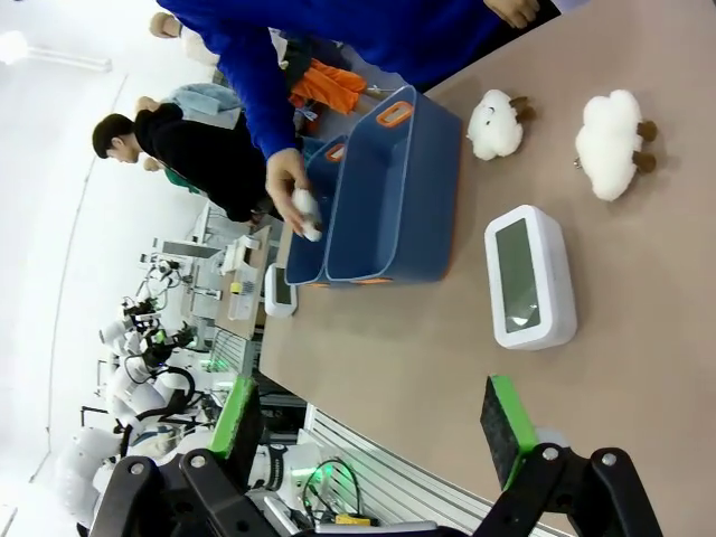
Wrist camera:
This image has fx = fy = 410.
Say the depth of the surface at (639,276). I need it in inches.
11.7

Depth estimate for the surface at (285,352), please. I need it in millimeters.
1002

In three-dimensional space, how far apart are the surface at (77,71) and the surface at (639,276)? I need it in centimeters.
547.6

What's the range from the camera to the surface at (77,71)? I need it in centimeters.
356.5

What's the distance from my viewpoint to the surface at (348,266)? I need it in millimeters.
660

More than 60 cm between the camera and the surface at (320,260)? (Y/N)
Y

